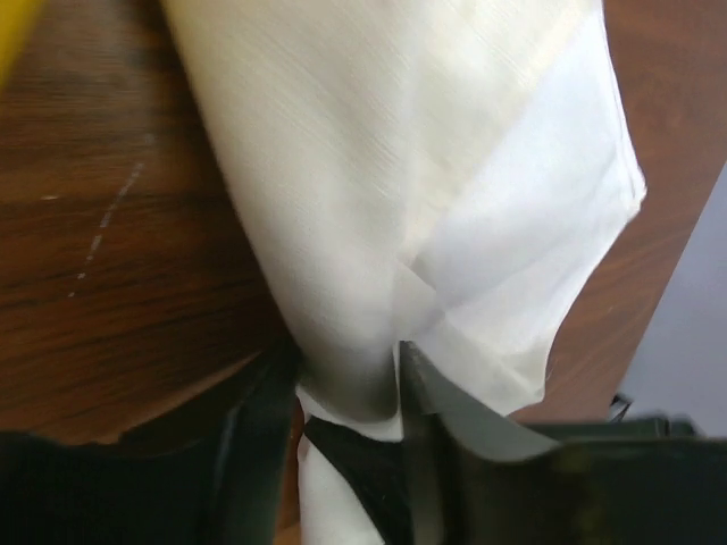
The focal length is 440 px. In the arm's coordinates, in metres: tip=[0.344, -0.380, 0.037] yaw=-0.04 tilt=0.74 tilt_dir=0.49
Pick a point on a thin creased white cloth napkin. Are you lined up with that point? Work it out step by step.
Thin creased white cloth napkin: pixel (427, 161)
Going straight down, the gripper lands at: (346, 349)
Error right in the picture: about 0.045 m
Error up in the picture: about 0.054 m
Picture right, in the arm's axes = (cos(yaw), sin(yaw)) = (cos(-0.04), sin(-0.04)) = (0.999, -0.040)
Picture up, in the arm's axes = (-sin(yaw), cos(yaw)) = (0.040, 0.999)
Move = error right * picture right + error up * picture up = 0.045 * (0.999, -0.040) + 0.054 * (0.040, 0.999) = (0.047, 0.052) m
Target = tip + move = (0.344, -0.380) + (0.047, 0.052) = (0.391, -0.328) m
Distance to move = sqrt(0.047^2 + 0.052^2) = 0.070 m
Lined up (within 0.02 m)? 0.070 >= 0.02, so no
